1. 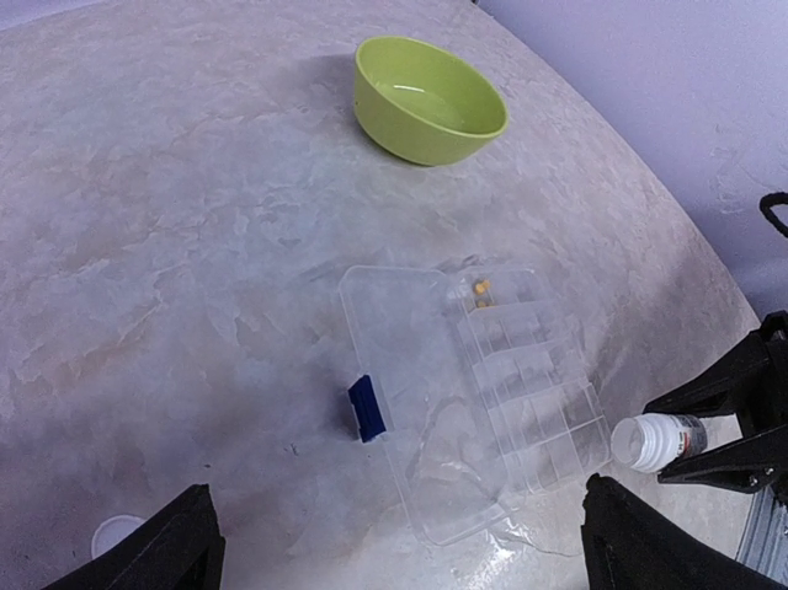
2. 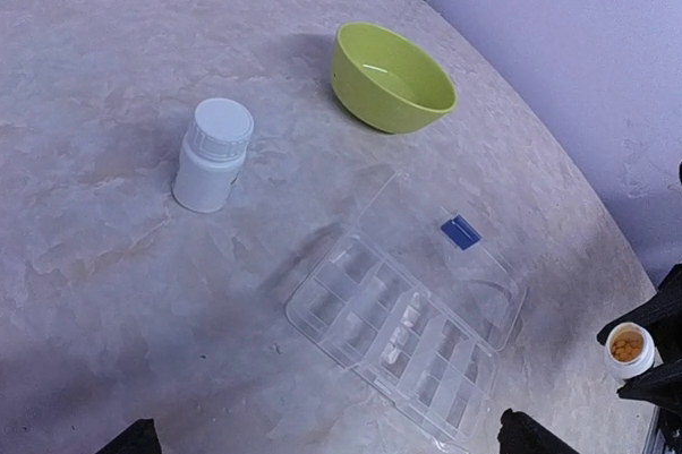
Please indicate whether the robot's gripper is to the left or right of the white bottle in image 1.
Left
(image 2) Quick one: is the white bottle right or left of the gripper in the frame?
Left
